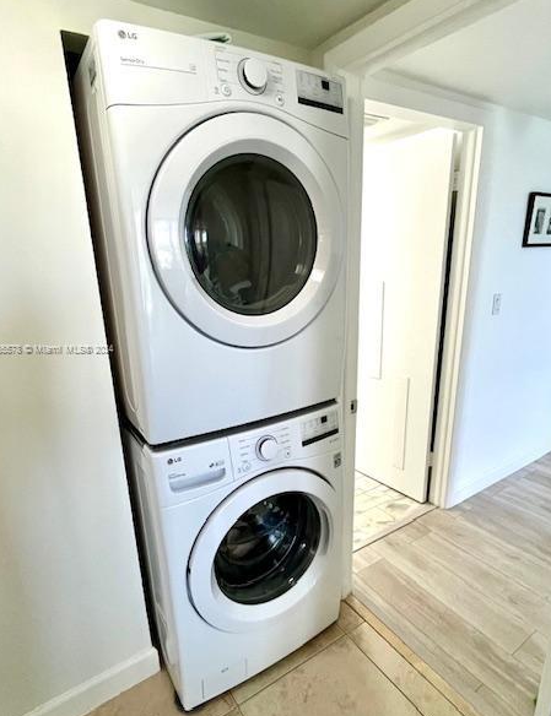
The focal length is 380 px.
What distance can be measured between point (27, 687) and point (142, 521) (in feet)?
1.89

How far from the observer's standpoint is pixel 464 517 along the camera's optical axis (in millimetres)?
2169

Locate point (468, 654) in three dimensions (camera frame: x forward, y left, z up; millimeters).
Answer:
(1432, -703, -1081)

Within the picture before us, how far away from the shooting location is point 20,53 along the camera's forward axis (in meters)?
0.87

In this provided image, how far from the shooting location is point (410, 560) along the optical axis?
6.14 feet

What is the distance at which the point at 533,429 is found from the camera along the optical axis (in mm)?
2658

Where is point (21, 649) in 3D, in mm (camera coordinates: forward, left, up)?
(1147, 744, -853)

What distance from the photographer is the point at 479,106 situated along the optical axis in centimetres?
171

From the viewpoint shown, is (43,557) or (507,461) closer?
(43,557)

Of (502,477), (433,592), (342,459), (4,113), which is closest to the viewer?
(4,113)

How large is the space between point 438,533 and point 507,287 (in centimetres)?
138

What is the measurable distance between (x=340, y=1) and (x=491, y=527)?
2.38 metres

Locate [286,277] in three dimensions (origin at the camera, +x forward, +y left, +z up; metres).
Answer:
(1.09, -0.03, 0.23)

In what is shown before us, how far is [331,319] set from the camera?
1147 mm

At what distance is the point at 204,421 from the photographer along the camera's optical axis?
39.7 inches

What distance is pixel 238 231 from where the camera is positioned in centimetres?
102

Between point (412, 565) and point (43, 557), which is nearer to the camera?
point (43, 557)

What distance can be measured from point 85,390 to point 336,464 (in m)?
0.81

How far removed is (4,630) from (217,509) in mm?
711

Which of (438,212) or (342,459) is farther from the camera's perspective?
(438,212)

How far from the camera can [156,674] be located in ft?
4.52

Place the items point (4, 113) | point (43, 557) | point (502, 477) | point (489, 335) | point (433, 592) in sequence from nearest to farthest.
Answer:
point (4, 113) → point (43, 557) → point (433, 592) → point (489, 335) → point (502, 477)

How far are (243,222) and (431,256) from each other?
1.29 meters
